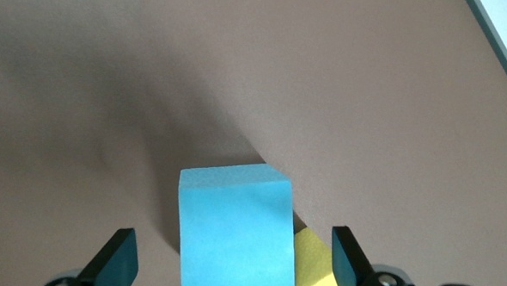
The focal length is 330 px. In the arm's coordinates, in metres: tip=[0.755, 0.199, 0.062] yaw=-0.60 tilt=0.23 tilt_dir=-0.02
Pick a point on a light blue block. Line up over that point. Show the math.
Light blue block: at (234, 234)
Going straight down, the gripper lands at: (233, 228)
Gap right in the picture ≈ -0.001 m
Gap up in the picture ≈ -0.003 m
Picture right, in the arm's axes = (cos(yaw), sin(yaw)) = (cos(-0.60), sin(-0.60)) = (0.825, -0.565)
Picture up, in the arm's axes = (-sin(yaw), cos(yaw)) = (0.565, 0.825)
Move = gap right * picture right + gap up * picture up = -0.001 * (0.825, -0.565) + (-0.003) * (0.565, 0.825) = (-0.003, -0.002) m
Goal = tip + move = (0.755, 0.199) + (-0.003, -0.002) = (0.752, 0.197) m
Length of the move = sqrt((-0.003)^2 + (-0.002)^2) = 0.004 m
Lined up already (within 0.02 m)? 0.004 < 0.02, so yes
